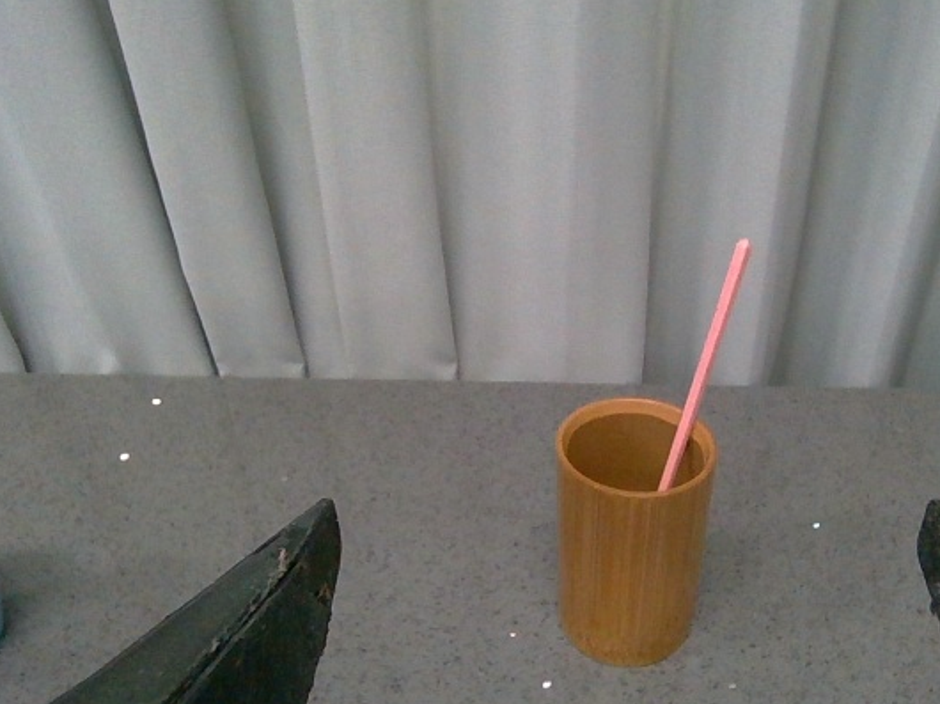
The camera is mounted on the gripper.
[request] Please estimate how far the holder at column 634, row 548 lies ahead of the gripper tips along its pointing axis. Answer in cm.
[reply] Still 17.9 centimetres.
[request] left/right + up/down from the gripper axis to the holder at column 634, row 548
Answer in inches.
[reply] It's 1.2 inches right and 7.3 inches down.
